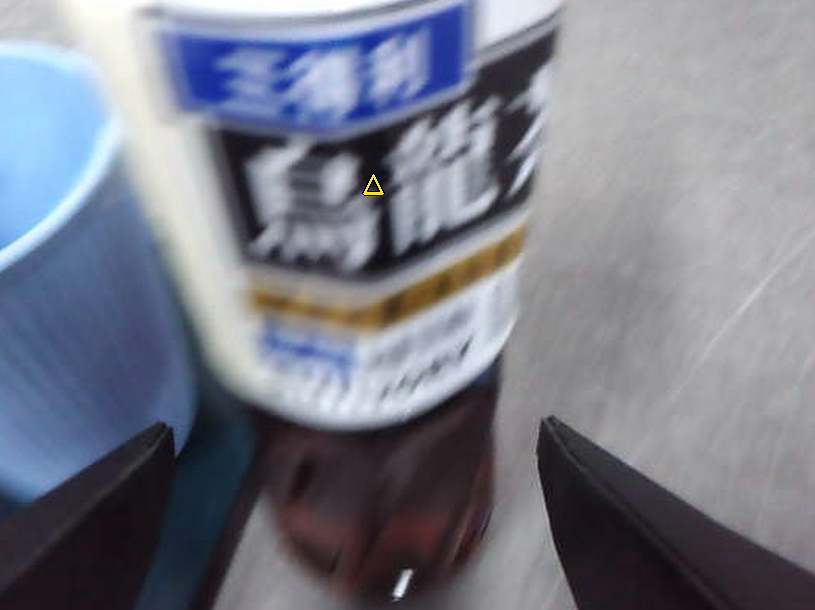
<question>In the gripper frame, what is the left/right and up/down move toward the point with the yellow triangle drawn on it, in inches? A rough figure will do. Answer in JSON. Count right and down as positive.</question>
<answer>{"right_in": 0, "down_in": -2}</answer>
